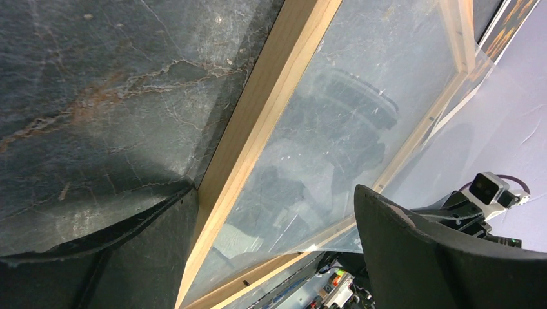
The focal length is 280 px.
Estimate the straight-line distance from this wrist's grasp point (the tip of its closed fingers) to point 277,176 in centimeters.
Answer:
6.1

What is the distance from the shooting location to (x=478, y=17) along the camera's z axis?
331 mm

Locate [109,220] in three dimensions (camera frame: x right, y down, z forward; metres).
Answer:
(-0.074, 0.029, 0.121)

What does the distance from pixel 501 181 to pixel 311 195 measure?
351mm

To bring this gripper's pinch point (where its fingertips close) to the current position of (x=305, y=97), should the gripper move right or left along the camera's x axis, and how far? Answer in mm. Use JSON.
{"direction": "right", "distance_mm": 19}

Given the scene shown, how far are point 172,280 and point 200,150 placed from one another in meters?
0.058

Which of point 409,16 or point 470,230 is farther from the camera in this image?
point 470,230

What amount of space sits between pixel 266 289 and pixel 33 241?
364 millimetres

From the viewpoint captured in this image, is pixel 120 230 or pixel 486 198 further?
pixel 486 198

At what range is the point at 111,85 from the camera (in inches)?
3.47

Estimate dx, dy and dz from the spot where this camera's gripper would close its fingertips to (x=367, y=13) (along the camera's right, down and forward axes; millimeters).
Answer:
(55, -103, 15)

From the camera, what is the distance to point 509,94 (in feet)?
2.254

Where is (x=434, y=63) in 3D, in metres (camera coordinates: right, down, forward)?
(0.180, -0.106, 0.318)

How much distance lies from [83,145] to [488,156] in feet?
2.914

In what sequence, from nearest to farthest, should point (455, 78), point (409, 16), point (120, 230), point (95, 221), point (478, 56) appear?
point (120, 230) → point (95, 221) → point (409, 16) → point (455, 78) → point (478, 56)

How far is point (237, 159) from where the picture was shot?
0.449 feet

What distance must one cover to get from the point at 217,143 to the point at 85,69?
0.068 meters

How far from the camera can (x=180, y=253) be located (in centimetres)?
11.9

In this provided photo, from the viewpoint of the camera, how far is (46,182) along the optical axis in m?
0.092

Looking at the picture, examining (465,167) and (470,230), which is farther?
(465,167)

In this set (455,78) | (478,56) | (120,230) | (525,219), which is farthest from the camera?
(525,219)

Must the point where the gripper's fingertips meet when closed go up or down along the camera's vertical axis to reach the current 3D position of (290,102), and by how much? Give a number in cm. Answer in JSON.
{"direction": "up", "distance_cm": 5.0}

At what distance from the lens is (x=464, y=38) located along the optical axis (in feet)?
1.026

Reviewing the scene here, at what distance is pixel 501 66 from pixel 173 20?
864 millimetres

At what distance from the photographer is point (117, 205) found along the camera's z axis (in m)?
0.119

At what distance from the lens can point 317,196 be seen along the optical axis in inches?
12.40

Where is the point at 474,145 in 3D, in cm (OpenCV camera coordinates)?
(52.9, -2.8, 74.5)
